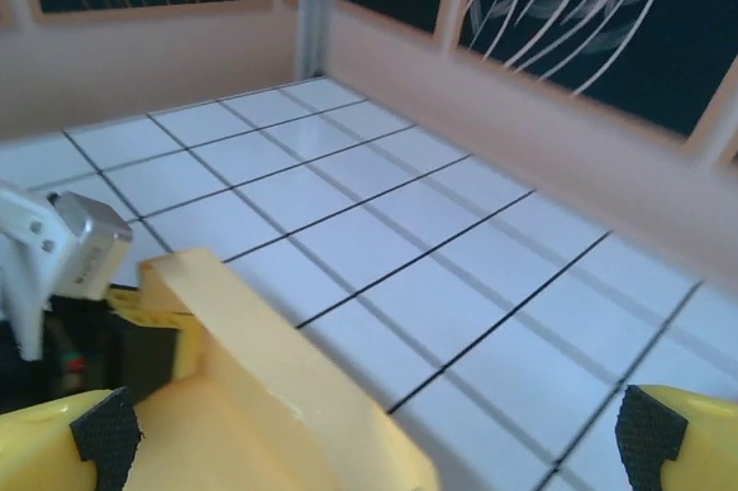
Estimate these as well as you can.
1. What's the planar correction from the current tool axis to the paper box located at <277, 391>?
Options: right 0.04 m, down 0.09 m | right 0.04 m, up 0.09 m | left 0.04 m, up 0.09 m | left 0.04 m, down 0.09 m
left 0.04 m, down 0.09 m
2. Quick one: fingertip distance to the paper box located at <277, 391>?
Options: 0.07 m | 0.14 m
0.14 m
